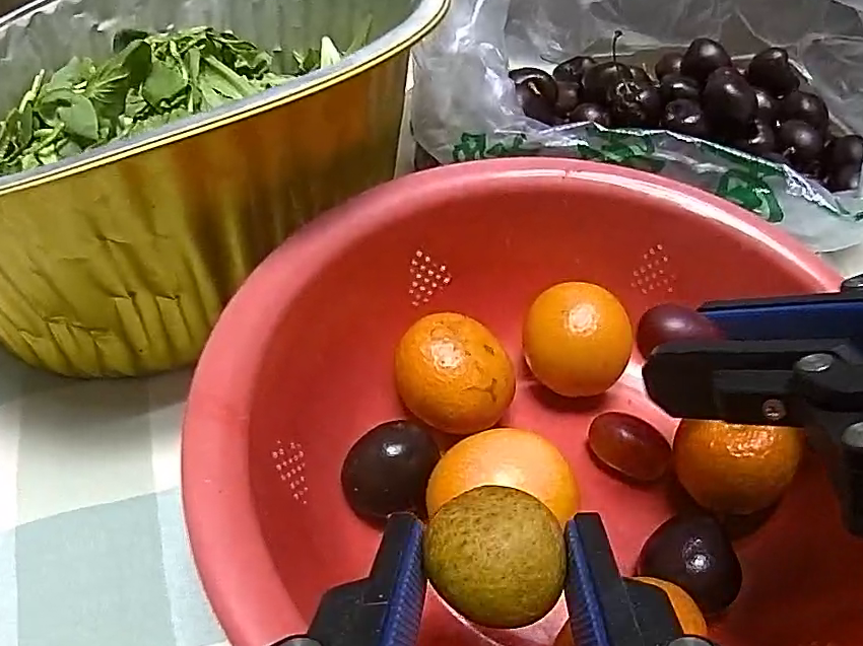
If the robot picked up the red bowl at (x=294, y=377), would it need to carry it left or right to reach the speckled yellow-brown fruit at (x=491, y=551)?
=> Right.
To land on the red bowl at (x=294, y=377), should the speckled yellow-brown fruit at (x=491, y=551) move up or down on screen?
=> Up.
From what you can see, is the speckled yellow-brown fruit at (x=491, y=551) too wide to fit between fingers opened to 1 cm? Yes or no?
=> Yes.
